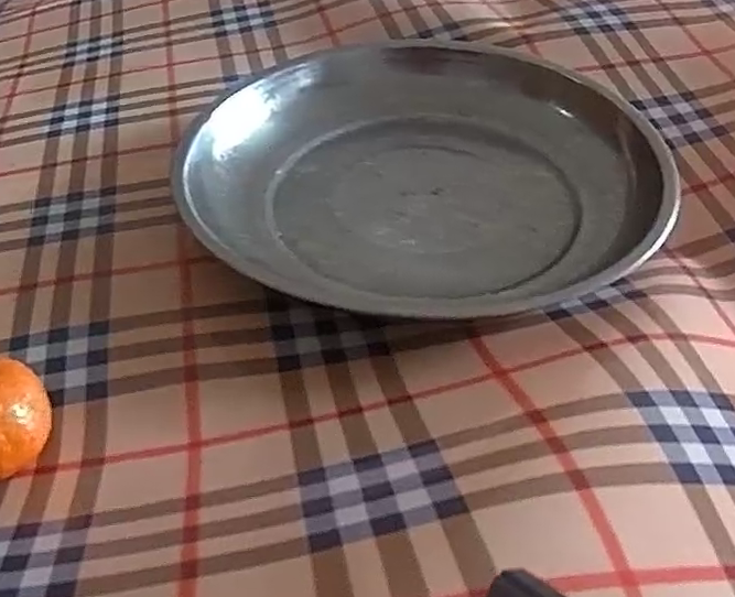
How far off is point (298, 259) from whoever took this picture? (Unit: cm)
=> 32.7
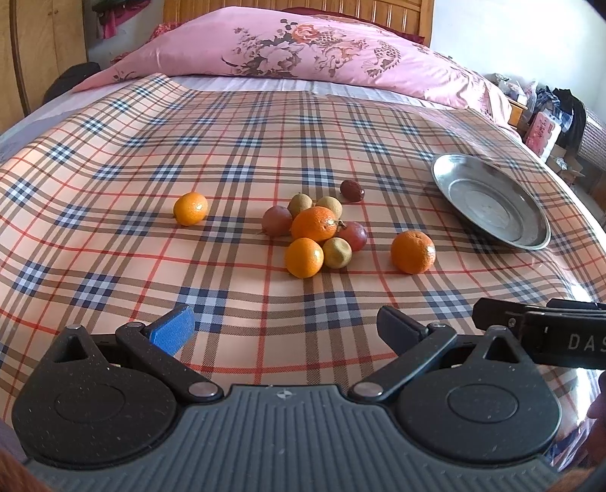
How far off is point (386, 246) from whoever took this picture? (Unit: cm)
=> 26.8
